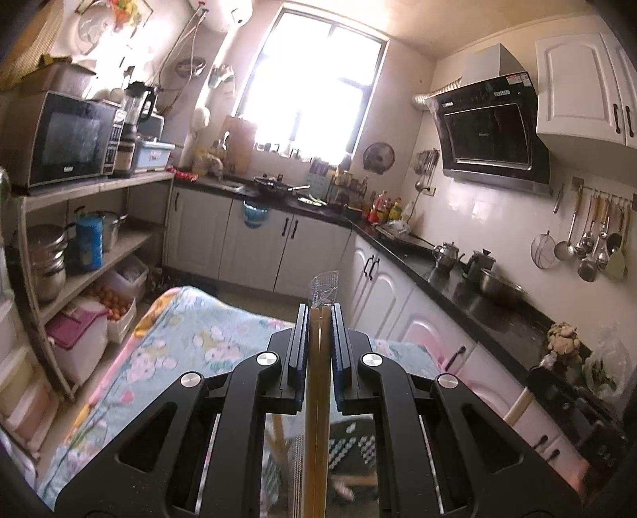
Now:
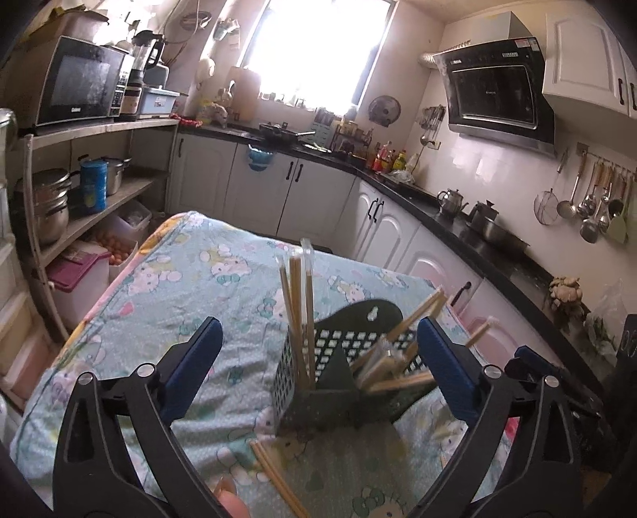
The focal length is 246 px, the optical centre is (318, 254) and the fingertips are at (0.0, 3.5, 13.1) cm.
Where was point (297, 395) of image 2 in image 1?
[281, 498]
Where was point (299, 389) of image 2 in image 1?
[283, 495]
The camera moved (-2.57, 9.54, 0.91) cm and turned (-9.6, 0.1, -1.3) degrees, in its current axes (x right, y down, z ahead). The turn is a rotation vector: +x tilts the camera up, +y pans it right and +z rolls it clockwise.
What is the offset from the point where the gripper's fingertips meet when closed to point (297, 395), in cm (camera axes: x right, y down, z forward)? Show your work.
Same point in image 1: (281, 498)
Lens distortion: too large to triangulate
Depth ≈ 18.3 cm
Right of the camera ≈ -1.7 cm
Down from the camera ≈ 11.9 cm
From the fingertips = (right, down, depth) - fingertips = (-1.7, 11.9, 18.3) - (0.0, 3.5, 13.1) = (-1.7, 8.4, 5.2) cm
If I closed now, would that point be between the fingertips? no
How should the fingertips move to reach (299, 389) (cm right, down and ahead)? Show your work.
Same point in image 1: (283, 495)
Lens distortion: too large to triangulate
Depth ≈ 18.6 cm
Right of the camera ≈ -1.5 cm
Down from the camera ≈ 11.5 cm
From the fingertips = (right, down, depth) - fingertips = (-1.5, 11.5, 18.6) - (0.0, 3.5, 13.1) = (-1.5, 8.0, 5.5) cm
If I closed now, would that point be between the fingertips? no
